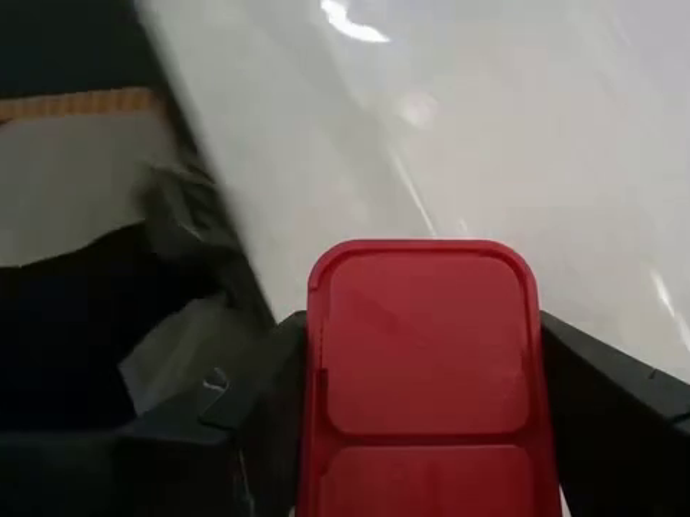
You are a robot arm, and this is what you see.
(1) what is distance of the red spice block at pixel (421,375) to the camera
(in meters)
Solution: around 0.085 metres
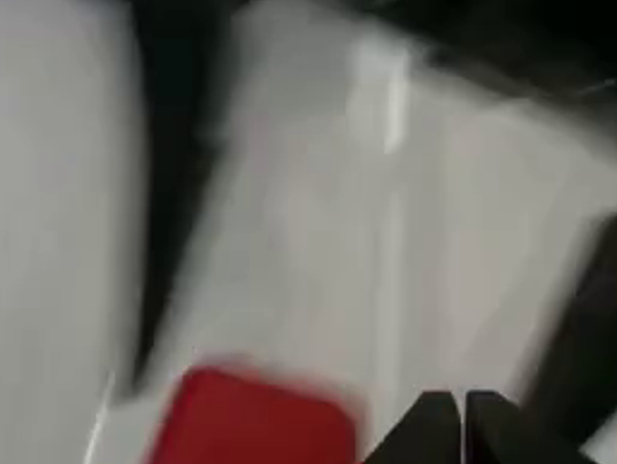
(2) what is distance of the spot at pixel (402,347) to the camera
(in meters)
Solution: around 0.295 metres
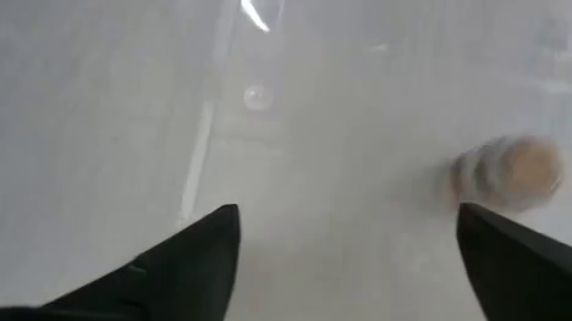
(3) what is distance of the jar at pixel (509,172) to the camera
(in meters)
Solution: around 0.188 metres
